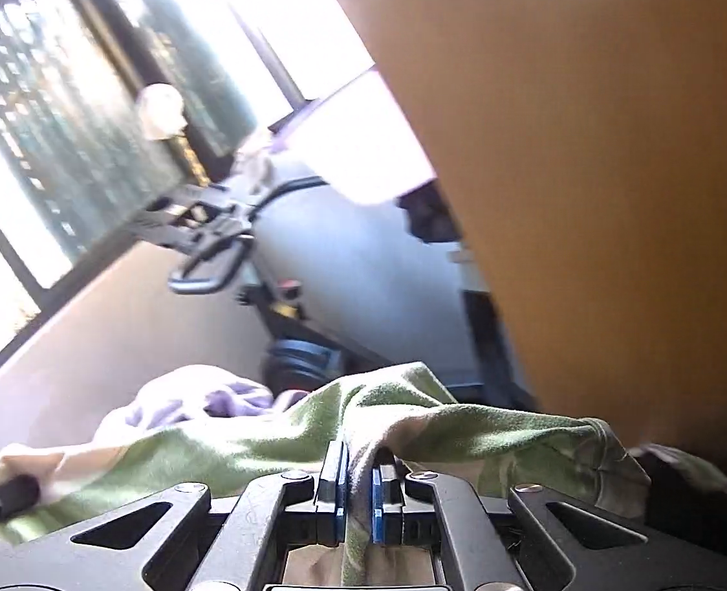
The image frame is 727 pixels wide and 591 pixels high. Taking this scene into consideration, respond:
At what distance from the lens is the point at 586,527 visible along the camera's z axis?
2.87 inches

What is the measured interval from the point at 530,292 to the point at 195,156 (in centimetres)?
147.7

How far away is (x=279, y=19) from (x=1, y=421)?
1388mm

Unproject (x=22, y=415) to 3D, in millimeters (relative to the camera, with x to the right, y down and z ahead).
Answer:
(-978, 333, 1089)

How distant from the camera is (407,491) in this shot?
0.10m

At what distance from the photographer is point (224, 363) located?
1.58m

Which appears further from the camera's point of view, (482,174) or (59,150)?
(59,150)

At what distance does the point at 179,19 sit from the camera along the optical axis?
1.34 metres

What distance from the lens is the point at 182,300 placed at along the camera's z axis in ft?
4.96

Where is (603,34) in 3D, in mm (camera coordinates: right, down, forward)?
(163, -180, 262)

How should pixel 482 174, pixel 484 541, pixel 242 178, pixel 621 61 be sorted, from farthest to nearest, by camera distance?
pixel 242 178
pixel 482 174
pixel 621 61
pixel 484 541

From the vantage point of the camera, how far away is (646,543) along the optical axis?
0.06 metres

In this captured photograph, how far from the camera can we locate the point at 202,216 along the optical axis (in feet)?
4.02

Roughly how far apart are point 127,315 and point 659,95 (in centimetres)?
146.5

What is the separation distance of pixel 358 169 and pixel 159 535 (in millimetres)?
690

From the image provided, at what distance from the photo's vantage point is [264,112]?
1.43 meters

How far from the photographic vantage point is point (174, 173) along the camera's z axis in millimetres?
1598

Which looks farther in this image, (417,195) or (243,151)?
(243,151)

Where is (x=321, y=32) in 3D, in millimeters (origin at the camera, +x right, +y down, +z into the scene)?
(-115, -720, 1168)

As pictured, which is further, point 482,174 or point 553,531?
point 482,174

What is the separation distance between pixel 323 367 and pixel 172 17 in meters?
1.27

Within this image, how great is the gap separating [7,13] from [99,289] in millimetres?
1270

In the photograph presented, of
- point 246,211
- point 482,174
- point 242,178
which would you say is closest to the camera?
point 482,174
